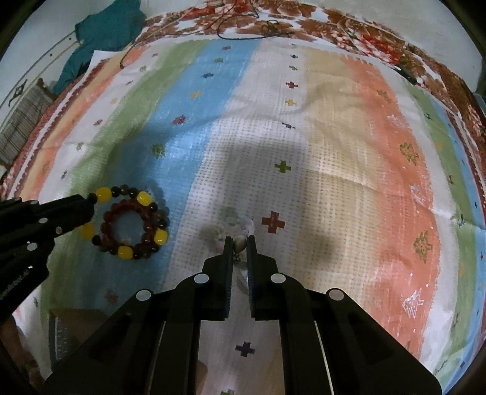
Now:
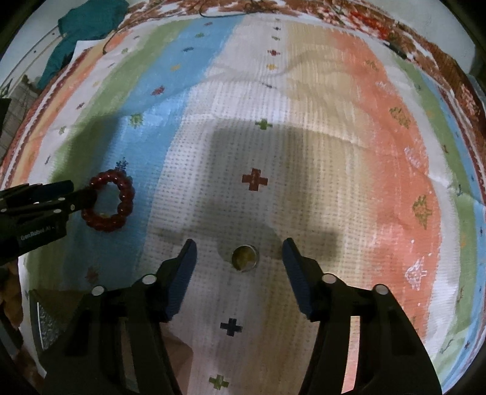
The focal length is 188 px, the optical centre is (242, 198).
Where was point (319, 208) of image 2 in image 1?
[329, 249]
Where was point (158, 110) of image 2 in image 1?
[180, 143]
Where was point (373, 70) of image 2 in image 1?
[385, 102]
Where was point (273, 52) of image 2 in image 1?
[291, 85]
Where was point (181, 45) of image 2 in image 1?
[200, 70]
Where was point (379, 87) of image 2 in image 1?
[391, 121]
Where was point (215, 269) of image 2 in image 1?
[234, 301]
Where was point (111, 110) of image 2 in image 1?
[130, 134]
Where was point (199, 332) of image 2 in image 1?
[215, 353]
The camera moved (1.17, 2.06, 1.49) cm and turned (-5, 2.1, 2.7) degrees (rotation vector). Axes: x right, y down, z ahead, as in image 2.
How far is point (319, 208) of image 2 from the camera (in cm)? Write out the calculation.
Same point in image 1: (329, 249)
Lens distortion: too large to triangulate
Depth ≈ 14.0 cm
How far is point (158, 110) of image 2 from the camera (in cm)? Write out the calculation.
Same point in image 1: (180, 143)
Lens distortion: too large to triangulate
Depth ≈ 18.1 cm
